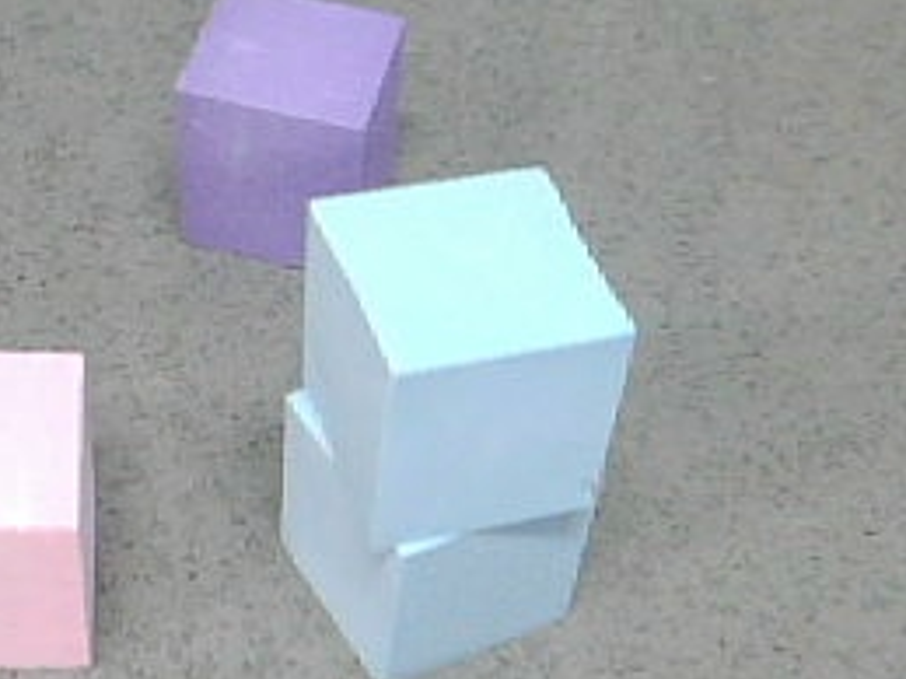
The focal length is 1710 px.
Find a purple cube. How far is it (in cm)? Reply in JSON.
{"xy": [285, 103], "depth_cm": 51.6}
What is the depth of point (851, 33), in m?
0.67
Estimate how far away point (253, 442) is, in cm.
51.1
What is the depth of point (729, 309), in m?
0.57
